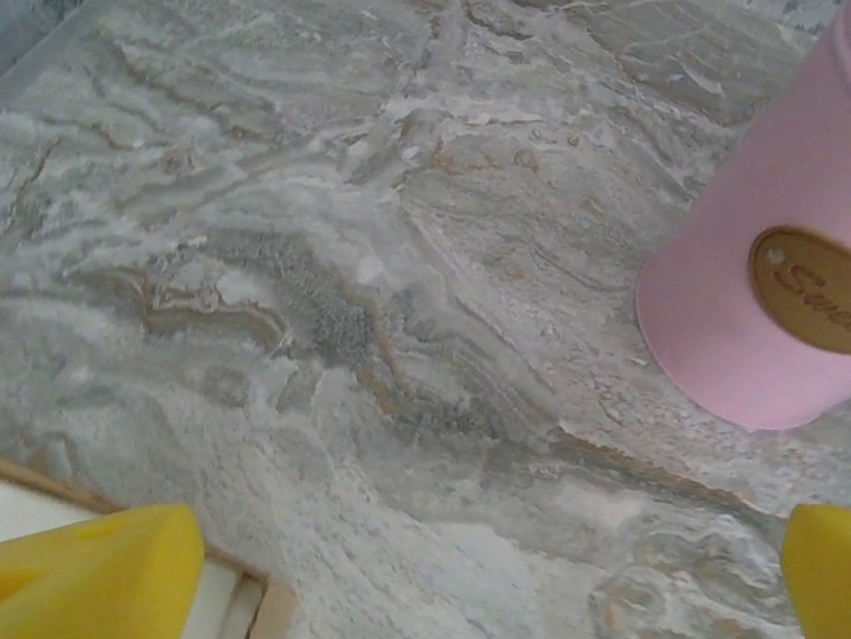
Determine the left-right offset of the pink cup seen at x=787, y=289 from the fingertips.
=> 97 mm to the right
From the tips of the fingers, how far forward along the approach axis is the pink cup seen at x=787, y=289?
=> about 106 mm
